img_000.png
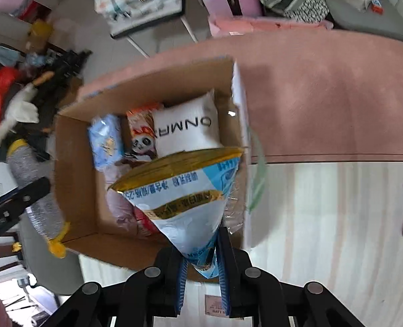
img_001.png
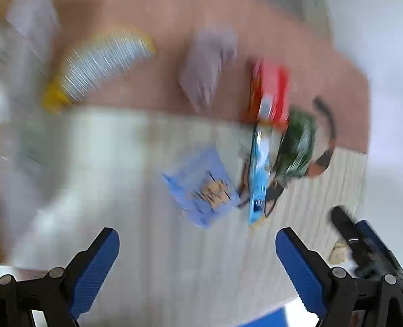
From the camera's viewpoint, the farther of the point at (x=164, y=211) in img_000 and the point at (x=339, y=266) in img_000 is the point at (x=339, y=266) in img_000.
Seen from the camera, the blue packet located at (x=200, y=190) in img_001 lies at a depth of 253 millimeters.
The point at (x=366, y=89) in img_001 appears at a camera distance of 433 millimeters.
